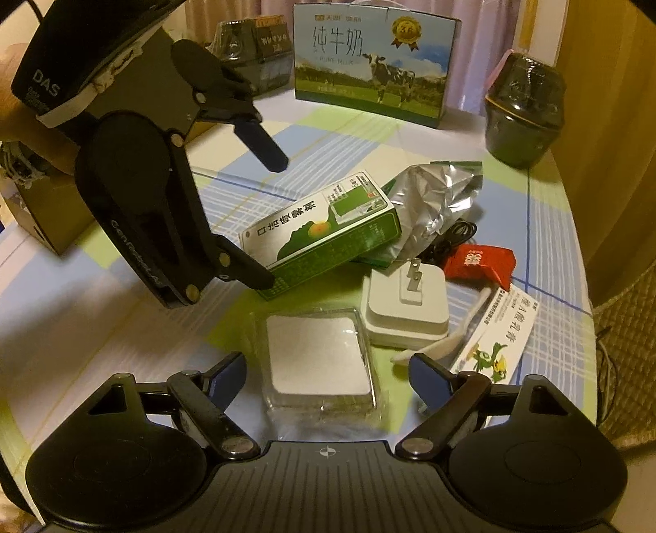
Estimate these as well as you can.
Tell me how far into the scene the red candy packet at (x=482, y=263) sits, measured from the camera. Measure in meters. 0.224 meters
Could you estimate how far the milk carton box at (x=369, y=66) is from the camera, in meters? 0.407 meters
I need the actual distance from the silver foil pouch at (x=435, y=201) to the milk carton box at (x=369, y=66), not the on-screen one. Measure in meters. 0.318 meters
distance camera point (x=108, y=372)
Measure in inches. 7.3 inches
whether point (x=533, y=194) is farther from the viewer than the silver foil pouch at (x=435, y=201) Yes
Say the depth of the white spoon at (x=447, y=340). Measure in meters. 0.189 meters
